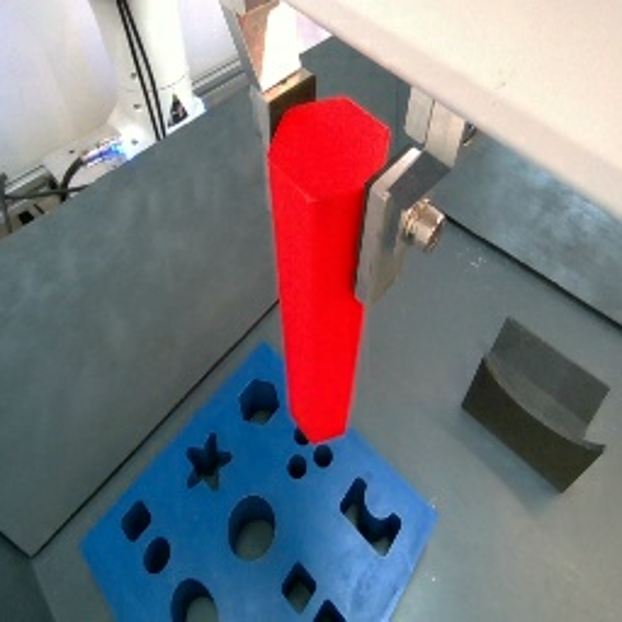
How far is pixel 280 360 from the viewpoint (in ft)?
1.409

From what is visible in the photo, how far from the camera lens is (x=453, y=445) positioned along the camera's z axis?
1.408 ft

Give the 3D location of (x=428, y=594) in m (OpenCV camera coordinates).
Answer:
(0.118, 0.198, 0.355)

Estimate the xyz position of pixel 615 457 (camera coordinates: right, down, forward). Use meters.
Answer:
(0.348, 0.121, 0.421)

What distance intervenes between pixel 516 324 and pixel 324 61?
1.298ft

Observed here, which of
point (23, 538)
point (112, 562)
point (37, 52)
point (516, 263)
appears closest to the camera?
point (112, 562)

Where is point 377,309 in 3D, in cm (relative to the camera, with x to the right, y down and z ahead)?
(10.3, -0.4, 53.1)

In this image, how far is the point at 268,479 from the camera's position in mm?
360

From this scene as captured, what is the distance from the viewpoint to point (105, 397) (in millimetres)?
406

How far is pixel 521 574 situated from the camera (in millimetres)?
363

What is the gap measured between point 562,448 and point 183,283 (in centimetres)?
43.1

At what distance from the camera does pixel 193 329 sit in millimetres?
464

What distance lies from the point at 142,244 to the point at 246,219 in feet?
0.446

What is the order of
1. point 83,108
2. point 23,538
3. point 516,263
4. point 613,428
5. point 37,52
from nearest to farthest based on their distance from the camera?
point 23,538
point 613,428
point 516,263
point 37,52
point 83,108

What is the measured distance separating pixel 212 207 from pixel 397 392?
288 millimetres

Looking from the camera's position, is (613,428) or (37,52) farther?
(37,52)

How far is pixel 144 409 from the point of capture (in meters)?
0.430

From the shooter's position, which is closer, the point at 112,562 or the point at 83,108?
the point at 112,562

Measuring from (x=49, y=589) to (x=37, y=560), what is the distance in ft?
0.092

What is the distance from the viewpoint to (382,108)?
648 millimetres

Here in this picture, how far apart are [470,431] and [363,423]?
0.124 m

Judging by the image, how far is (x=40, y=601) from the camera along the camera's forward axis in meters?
0.346
